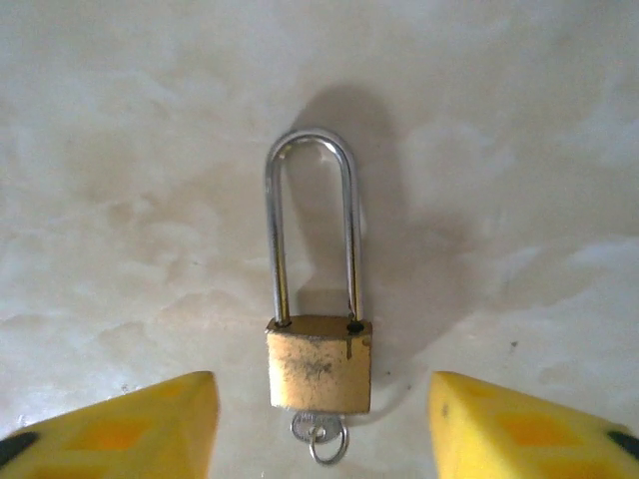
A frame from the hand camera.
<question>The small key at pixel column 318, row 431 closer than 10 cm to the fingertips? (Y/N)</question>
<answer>Y</answer>
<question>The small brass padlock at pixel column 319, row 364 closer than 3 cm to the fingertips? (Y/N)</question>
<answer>Y</answer>
